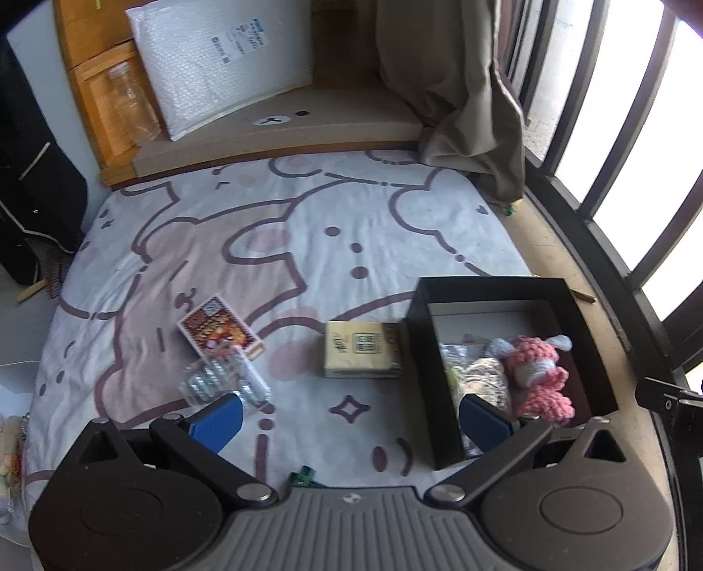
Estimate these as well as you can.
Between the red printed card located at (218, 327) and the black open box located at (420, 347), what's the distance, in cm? 21.1 cm
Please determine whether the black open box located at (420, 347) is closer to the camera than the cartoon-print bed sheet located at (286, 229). yep
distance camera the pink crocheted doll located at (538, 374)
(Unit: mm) 288 mm
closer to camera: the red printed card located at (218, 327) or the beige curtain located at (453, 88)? the red printed card
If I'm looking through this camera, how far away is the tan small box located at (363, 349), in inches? 12.4 in
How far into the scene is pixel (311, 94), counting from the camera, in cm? 62.5 cm
